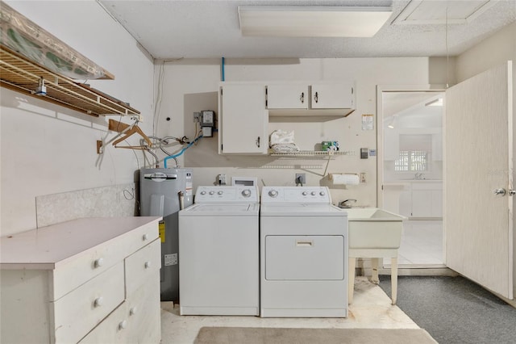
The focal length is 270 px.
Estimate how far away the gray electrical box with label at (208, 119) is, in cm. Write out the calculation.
Endpoints: (207, 110), (207, 126)
Real size ≈ 17.6 cm
Size in the image = 126 - 110 = 16 px
Depth = focal length · real size / size in the image = 270 · 17.6 / 16 = 297.0 cm
